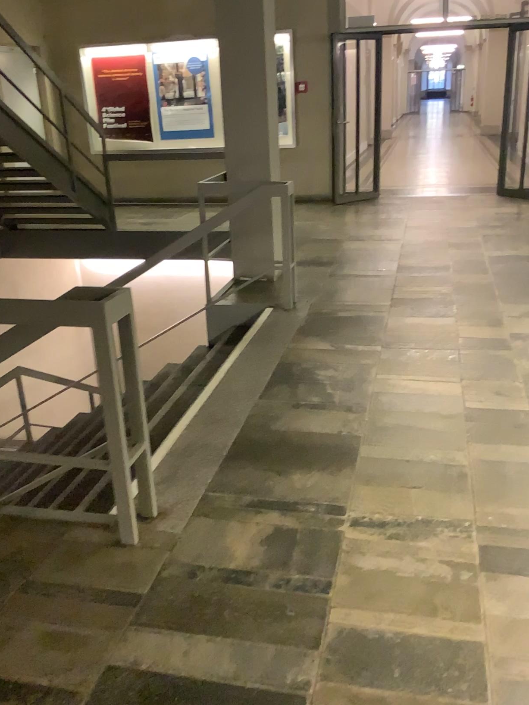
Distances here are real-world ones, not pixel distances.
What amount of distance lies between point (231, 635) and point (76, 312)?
44.3 inches

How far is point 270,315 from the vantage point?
4.96 metres

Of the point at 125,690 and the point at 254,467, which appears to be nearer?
the point at 125,690

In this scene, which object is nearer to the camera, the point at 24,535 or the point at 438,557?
the point at 438,557

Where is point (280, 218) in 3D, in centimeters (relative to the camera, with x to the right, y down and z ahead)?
(11, -95, 489)

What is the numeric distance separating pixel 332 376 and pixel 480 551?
1667 mm

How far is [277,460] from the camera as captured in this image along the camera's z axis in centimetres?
302

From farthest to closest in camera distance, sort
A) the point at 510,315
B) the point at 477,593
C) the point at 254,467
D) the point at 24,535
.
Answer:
the point at 510,315
the point at 254,467
the point at 24,535
the point at 477,593

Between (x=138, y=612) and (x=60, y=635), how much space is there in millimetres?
233

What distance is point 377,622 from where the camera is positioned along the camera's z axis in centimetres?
204

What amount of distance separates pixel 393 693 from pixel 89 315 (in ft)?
4.75

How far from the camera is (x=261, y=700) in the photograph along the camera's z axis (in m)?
1.80

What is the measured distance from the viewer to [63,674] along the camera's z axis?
6.27 ft

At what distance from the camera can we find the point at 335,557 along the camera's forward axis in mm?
2354

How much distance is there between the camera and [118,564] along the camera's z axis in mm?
2361

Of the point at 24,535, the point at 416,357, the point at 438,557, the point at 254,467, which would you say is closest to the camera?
the point at 438,557

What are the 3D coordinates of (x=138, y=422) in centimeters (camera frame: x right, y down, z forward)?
(-45, 25, 247)

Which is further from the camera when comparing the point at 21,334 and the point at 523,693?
the point at 21,334

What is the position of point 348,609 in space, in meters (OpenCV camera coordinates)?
(0.26, 0.79, 2.10)

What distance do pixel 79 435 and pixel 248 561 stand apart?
86.3 inches

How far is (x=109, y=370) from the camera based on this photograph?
92.8 inches

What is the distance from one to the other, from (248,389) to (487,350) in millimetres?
1488

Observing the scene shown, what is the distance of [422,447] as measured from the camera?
3.06m
